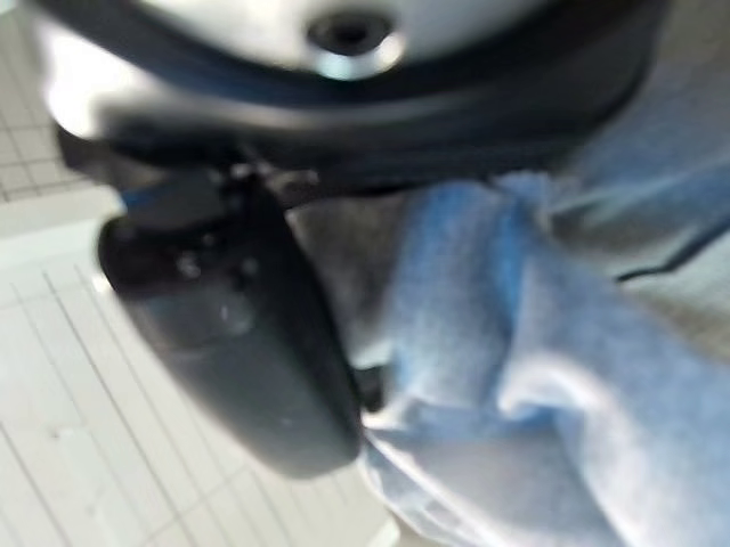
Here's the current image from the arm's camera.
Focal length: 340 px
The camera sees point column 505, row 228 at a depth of 0.07 m.
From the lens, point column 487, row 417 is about 0.08 m away.
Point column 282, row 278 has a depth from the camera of 0.06 m.
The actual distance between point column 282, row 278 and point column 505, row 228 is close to 0.05 m.
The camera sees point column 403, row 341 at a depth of 0.07 m.
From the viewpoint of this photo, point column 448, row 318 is 0.07 m away.
